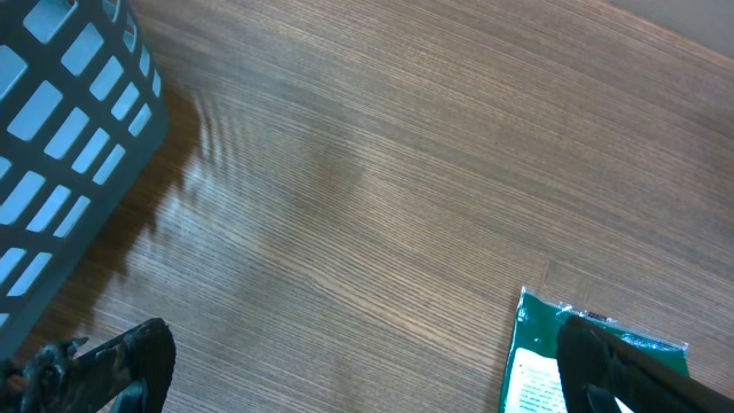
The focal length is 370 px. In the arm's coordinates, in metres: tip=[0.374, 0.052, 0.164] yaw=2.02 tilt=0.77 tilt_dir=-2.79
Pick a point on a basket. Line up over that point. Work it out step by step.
Basket: pixel (83, 110)
Where the gripper would land: (340, 329)
Error right in the picture ≈ -0.137 m
Error up in the picture ≈ 0.105 m
Picture right, in the arm's axes = (cos(yaw), sin(yaw)) = (cos(2.02), sin(2.02)) = (-0.434, 0.901)
Picture up, in the arm's axes = (-sin(yaw), cos(yaw)) = (-0.901, -0.434)
Move = error right * picture right + error up * picture up = -0.137 * (-0.434, 0.901) + 0.105 * (-0.901, -0.434) = (-0.035, -0.169) m
New position = tip + move = (0.374, 0.052) + (-0.035, -0.169) = (0.339, -0.117) m
Distance to move = sqrt((-0.035)^2 + (-0.169)^2) = 0.173 m
Lined up already (within 0.02 m)? 0.173 >= 0.02, so no
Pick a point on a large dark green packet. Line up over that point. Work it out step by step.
Large dark green packet: pixel (541, 316)
Where the gripper would land: (340, 329)
Error right in the picture ≈ 0.148 m
Error up in the picture ≈ 0.011 m
Picture right, in the arm's axes = (cos(yaw), sin(yaw)) = (cos(2.02), sin(2.02)) = (-0.434, 0.901)
Picture up, in the arm's axes = (-sin(yaw), cos(yaw)) = (-0.901, -0.434)
Move = error right * picture right + error up * picture up = 0.148 * (-0.434, 0.901) + 0.011 * (-0.901, -0.434) = (-0.074, 0.129) m
New position = tip + move = (0.374, 0.052) + (-0.074, 0.129) = (0.300, 0.181) m
Distance to move = sqrt((-0.074)^2 + 0.129^2) = 0.149 m
Lined up already (within 0.02 m)? 0.149 >= 0.02, so no
